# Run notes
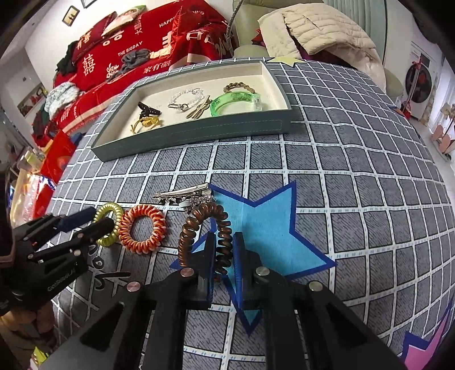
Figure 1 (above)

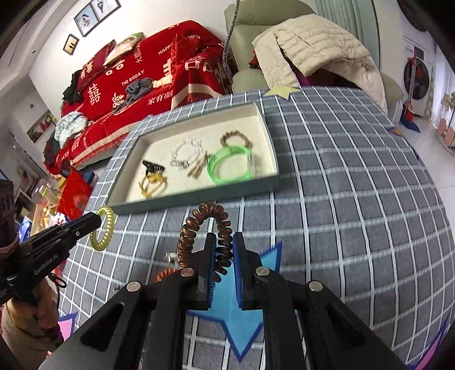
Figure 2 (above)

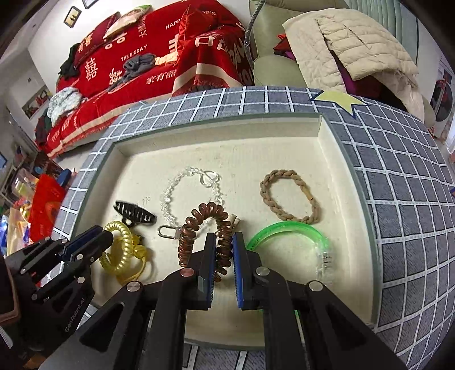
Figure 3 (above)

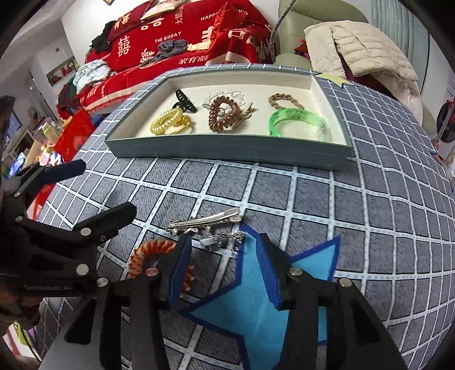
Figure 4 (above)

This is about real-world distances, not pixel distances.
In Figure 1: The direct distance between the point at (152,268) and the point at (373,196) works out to 235 millimetres.
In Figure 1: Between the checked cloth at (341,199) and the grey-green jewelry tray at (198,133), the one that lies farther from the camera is the grey-green jewelry tray.
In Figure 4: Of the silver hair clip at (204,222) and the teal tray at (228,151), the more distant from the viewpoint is the teal tray.
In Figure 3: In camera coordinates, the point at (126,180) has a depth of 216 millimetres.
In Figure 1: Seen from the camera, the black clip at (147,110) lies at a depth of 258 millimetres.
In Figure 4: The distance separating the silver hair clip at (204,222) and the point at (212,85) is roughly 286 millimetres.
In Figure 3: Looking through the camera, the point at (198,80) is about 659 millimetres away.
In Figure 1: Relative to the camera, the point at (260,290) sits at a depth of 66 millimetres.
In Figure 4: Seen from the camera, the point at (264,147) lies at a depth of 153 millimetres.
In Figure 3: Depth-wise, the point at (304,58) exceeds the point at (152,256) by 236 millimetres.
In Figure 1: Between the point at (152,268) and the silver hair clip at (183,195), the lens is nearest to the point at (152,268).
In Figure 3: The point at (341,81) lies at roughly 328 millimetres from the camera.
